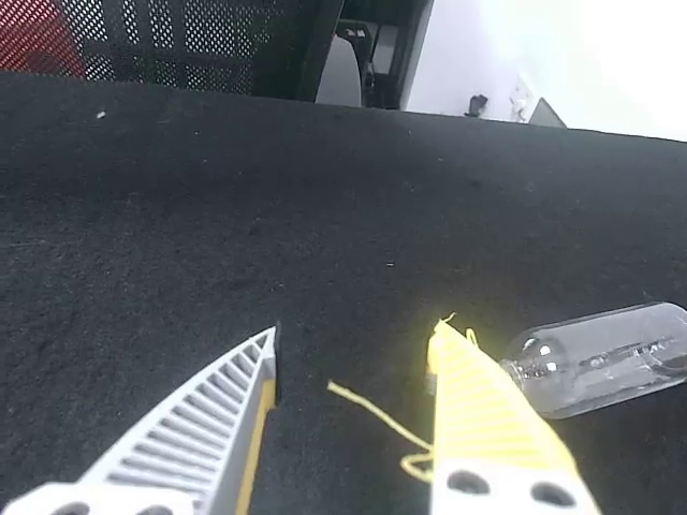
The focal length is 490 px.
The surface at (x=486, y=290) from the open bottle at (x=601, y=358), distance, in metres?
0.077 m
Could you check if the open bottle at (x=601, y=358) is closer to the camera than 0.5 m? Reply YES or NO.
YES
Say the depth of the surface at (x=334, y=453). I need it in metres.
0.211 m
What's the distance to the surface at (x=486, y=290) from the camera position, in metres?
0.294 m
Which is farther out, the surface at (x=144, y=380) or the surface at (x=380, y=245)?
the surface at (x=380, y=245)
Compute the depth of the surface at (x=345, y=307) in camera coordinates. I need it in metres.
0.270 m
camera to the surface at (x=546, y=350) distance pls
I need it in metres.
0.231 m
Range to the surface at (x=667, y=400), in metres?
0.252 m
